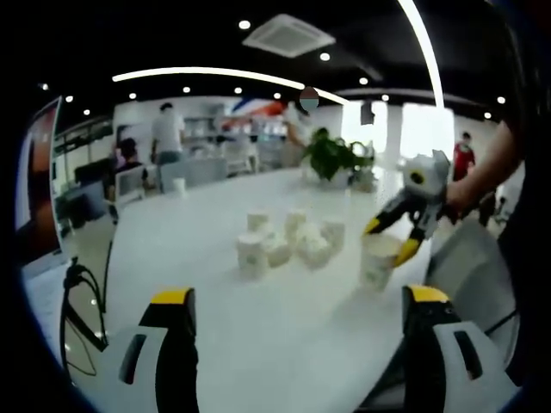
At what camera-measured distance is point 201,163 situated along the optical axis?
1053 mm

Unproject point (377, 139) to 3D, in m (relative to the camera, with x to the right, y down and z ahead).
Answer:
(2.418, -2.104, 4.708)

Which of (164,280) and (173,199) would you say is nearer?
(164,280)

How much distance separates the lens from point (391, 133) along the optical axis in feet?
14.45

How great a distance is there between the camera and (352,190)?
0.96m

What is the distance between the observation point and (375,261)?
24.3 cm

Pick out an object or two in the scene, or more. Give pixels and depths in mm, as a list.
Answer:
- white table (284,327): 243 mm
- potted plant (331,157): 877 mm

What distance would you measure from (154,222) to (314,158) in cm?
82.4

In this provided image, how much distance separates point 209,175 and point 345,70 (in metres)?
4.11

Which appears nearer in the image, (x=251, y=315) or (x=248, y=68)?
(x=251, y=315)

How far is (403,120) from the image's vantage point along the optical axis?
4064 millimetres

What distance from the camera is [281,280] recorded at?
1.134 ft

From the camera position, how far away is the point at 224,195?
846mm

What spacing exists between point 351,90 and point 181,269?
5515mm

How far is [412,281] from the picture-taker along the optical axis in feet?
1.04

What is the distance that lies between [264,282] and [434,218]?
12.77 inches

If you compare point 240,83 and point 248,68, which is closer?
point 248,68

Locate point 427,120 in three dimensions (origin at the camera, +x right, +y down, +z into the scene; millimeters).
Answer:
(3620, -2480, 3586)
